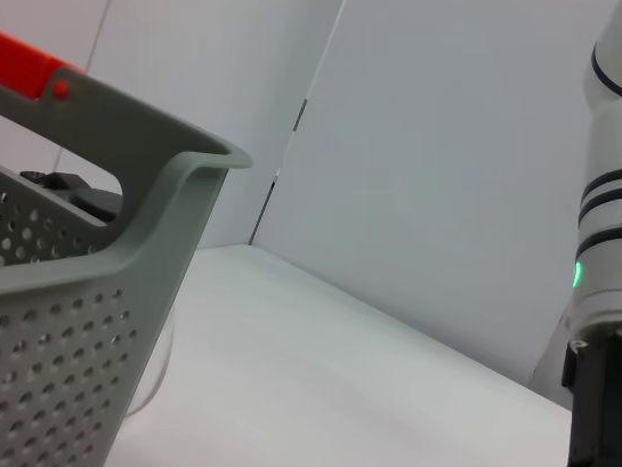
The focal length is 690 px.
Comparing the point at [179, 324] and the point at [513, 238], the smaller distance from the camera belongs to the point at [179, 324].
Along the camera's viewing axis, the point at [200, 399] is 0.477 meters out.
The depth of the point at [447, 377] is 0.721 meters.
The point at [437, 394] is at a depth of 0.662 meters.
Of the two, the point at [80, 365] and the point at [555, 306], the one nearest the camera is the point at [80, 365].
